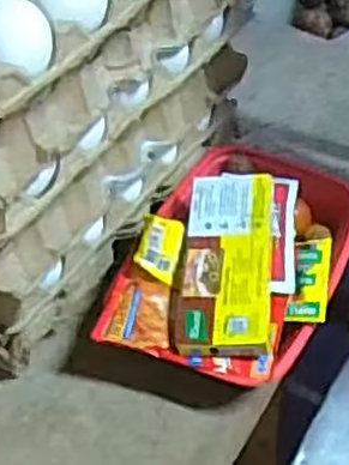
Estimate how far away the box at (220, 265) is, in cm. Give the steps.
Endpoints: (225, 173), (220, 356)
Physical span ~ 13.2 cm
Apparent span = sqrt((225 - 220)**2 + (356 - 173)**2) = 183 px
Focal length ~ 810 px
Distance = focal length * physical span / apparent span = 810 * 13.2 / 183 = 58.4 cm
